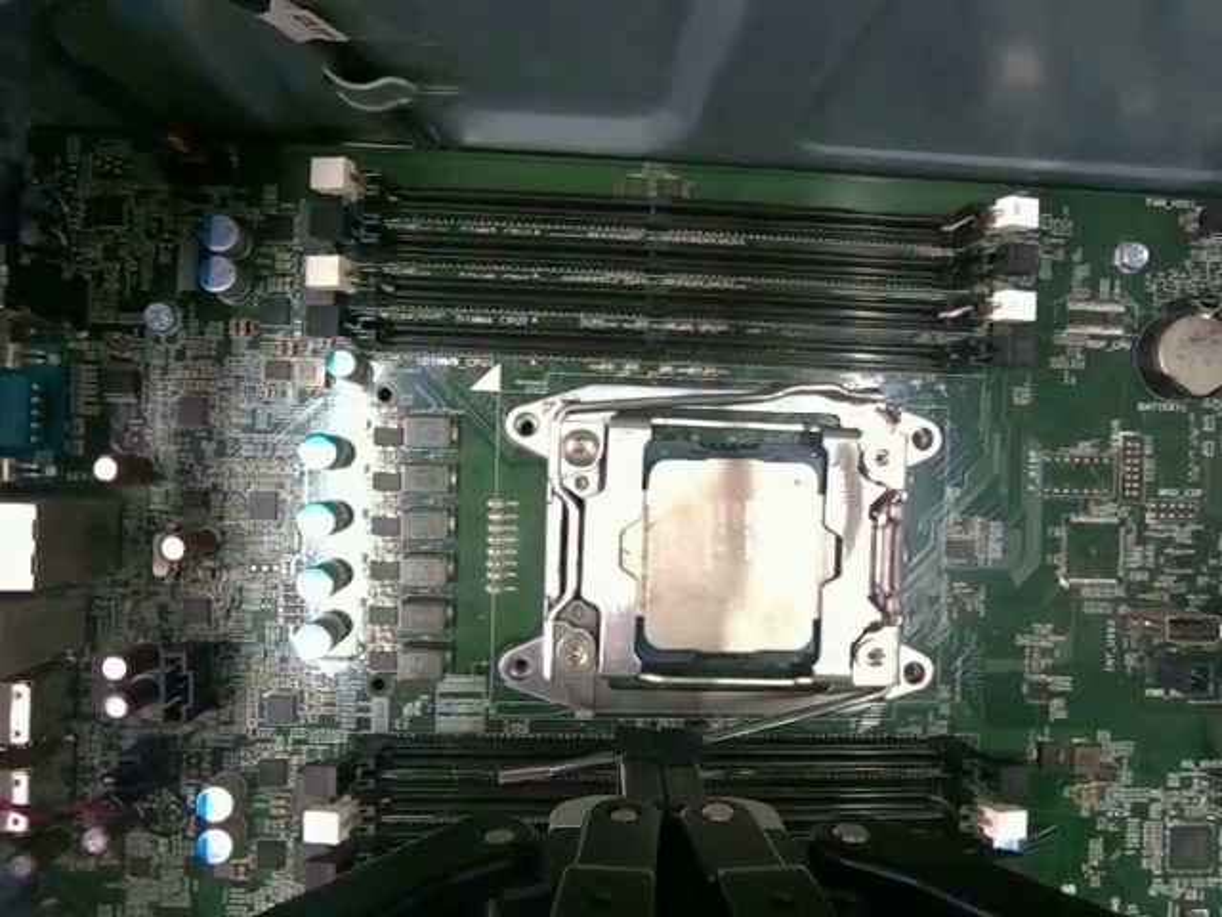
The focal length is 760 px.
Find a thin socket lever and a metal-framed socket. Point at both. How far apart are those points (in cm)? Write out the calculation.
Thin socket lever: at (778, 721), depth ≈ 18.1 cm
Metal-framed socket: at (571, 572), depth ≈ 17.4 cm
Offset in the image plane ≈ 6.1 cm
Depth offset = 18.1 - 17.4 = 0.7 cm
Total distance = √(offset in the image plane² + depth offset²) = √(6.1² + 0.7²) = 6.1 cm
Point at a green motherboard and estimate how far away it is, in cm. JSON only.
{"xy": [461, 556], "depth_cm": 17.7}
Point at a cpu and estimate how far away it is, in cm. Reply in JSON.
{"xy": [734, 556], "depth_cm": 17.3}
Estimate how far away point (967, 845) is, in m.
0.17
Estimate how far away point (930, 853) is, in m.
0.10
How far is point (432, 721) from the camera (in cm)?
17.7
